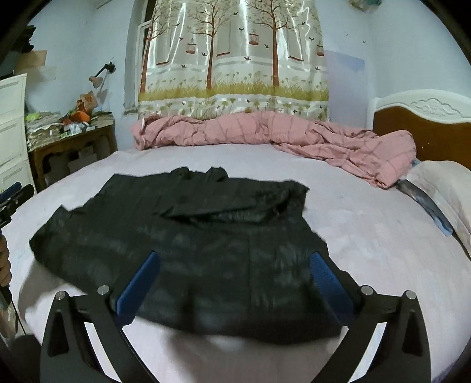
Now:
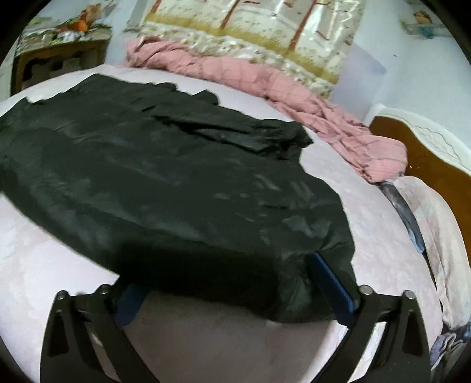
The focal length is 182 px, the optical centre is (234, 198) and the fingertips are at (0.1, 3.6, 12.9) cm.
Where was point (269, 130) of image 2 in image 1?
[267, 196]
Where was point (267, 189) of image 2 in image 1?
[261, 260]
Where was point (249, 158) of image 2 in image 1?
[250, 236]
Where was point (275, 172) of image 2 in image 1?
[269, 241]
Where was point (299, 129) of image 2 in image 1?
[290, 188]
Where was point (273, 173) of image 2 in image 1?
[267, 242]
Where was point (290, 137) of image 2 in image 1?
[283, 200]
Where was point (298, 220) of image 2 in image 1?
[287, 277]
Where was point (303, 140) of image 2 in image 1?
[299, 192]
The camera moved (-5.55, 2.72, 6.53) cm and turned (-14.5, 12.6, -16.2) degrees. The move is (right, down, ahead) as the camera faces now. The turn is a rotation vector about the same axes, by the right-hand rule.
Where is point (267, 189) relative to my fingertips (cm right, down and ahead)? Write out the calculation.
In image 1: (261, 260)
Lens distortion: small
Without the rotation = (261, 260) rotated by (14.5, -12.6, 16.2) degrees = (210, 211)
Parallax in x = 210 - 267 = -57 px
Pixels from centre = 210 - 234 = -24 px
Depth = (focal length * move right - pixels from centre * move ahead) / parallax = (182 * (-5.55) - (-24) * 6.53) / (-57) = (-1010.1 - (-156.72)) / (-57) = -853.38 / (-57) = 15.0 cm
Right of the camera = (x - centre x) * depth / focal length = (267 - 234) * 15.0 / 182 = 2.7 cm
Down from the camera = (y - centre y) * depth / focal length = (189 - 198) * 15.0 / 182 = -0.7 cm
Offset = (right, down, depth) - fingertips = (2.7, -0.7, 15.0) - (0.1, 3.6, 12.9) = (2.6, -4.3, 2.1) cm
Would closing now pinch that exact spot? no
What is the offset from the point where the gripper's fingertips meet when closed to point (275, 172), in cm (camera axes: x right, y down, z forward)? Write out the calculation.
In image 1: (269, 241)
Lens distortion: small
Without the rotation = (269, 241) rotated by (14.5, -12.6, 16.2) degrees = (222, 196)
Parallax in x = 222 - 275 = -53 px
Pixels from centre = 222 - 234 = -12 px
Depth = (focal length * move right - pixels from centre * move ahead) / parallax = (182 * (-5.55) - (-12) * 6.53) / (-53) = (-1010.1 - (-78.36)) / (-53) = -931.74 / (-53) = 17.6 cm
Right of the camera = (x - centre x) * depth / focal length = (275 - 234) * 17.6 / 182 = 4.0 cm
Down from the camera = (y - centre y) * depth / focal length = (172 - 198) * 17.6 / 182 = -2.5 cm
Offset = (right, down, depth) - fingertips = (4.0, -2.5, 17.6) - (0.1, 3.6, 12.9) = (3.9, -6.1, 4.7) cm
Would closing now pinch that exact spot? no
